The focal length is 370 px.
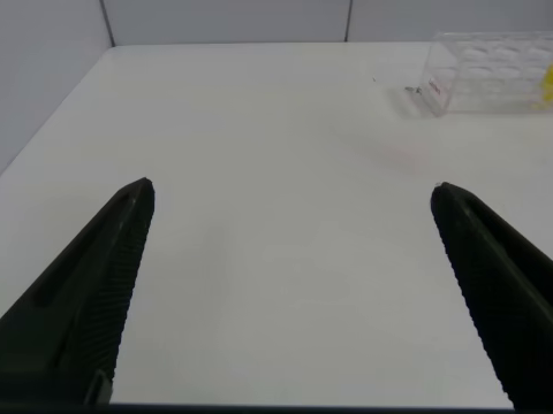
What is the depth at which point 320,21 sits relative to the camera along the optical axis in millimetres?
593

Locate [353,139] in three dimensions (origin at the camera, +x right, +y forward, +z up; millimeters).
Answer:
(82, 405, 73)

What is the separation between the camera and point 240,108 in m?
0.45

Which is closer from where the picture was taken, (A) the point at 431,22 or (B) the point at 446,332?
(B) the point at 446,332

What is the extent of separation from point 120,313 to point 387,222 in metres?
0.26

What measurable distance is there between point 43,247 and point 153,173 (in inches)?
4.64

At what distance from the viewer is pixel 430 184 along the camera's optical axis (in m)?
0.35

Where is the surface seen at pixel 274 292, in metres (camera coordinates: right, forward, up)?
(-0.002, 0.264, -0.061)

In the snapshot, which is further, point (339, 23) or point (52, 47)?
point (339, 23)

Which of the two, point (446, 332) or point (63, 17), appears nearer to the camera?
point (446, 332)

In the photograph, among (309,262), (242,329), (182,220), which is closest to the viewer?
(242,329)

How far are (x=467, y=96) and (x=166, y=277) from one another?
16.06 inches

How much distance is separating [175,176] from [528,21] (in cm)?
65.1

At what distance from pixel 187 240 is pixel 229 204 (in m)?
0.05

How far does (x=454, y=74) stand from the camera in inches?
17.64

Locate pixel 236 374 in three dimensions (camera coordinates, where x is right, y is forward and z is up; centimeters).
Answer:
(-2.4, 22.2, -10.1)

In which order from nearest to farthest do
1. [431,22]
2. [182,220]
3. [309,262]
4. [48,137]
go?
[309,262] < [182,220] < [48,137] < [431,22]

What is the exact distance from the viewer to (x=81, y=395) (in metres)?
0.07

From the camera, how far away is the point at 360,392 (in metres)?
0.22

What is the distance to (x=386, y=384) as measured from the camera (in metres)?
0.22

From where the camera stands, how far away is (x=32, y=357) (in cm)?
6.1

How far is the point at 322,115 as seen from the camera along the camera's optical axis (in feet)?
1.45

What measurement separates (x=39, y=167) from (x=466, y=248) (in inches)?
15.49
